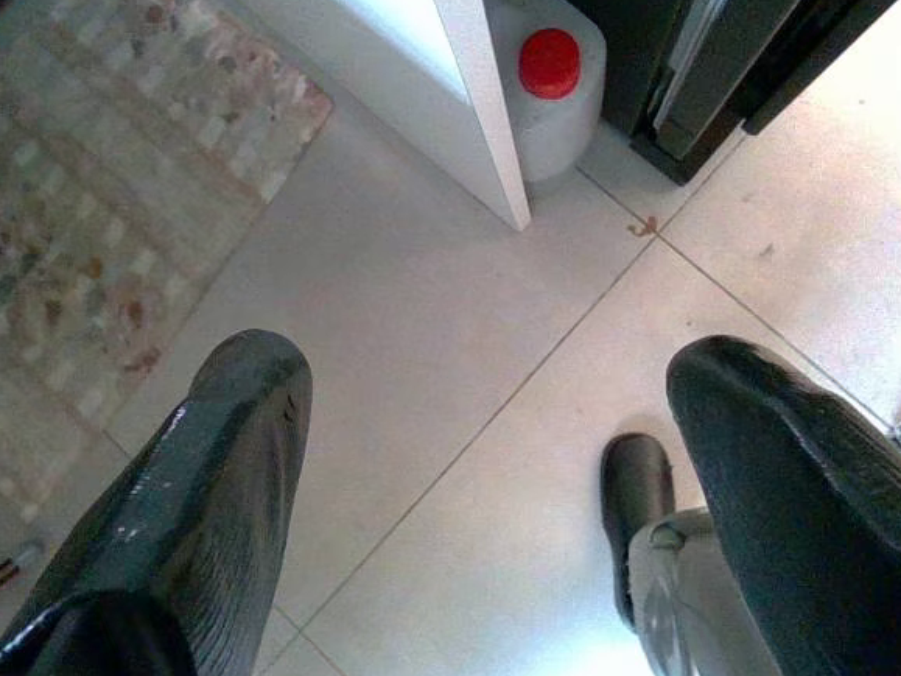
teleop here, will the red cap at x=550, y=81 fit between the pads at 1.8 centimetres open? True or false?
false
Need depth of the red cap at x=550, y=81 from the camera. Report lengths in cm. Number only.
42.4
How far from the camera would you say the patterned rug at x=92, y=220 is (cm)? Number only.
76.1
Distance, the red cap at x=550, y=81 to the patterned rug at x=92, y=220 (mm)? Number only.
604
